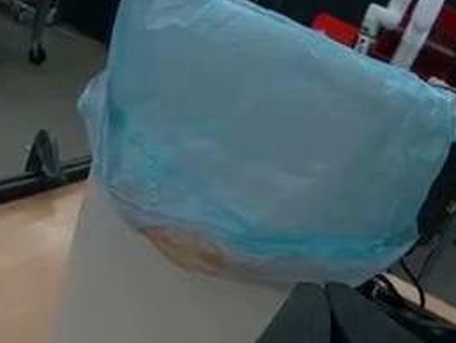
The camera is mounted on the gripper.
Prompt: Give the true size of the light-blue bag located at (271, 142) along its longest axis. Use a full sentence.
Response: A ruler laid along the light-blue bag located at (271, 142) would read about 18.6 centimetres.

